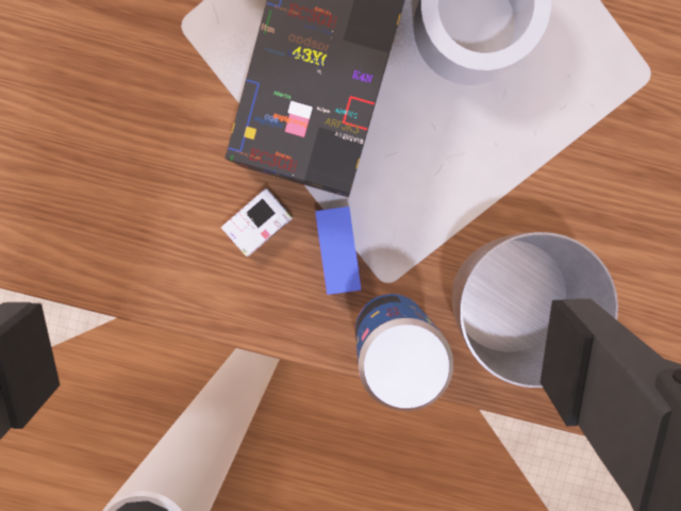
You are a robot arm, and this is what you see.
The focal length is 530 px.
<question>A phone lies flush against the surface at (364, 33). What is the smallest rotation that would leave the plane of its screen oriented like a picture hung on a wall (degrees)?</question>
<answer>90</answer>
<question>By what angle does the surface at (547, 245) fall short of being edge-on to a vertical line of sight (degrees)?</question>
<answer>9</answer>
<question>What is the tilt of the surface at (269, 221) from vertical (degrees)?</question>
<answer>90</answer>
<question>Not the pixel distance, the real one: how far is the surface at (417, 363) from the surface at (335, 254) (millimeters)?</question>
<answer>135</answer>
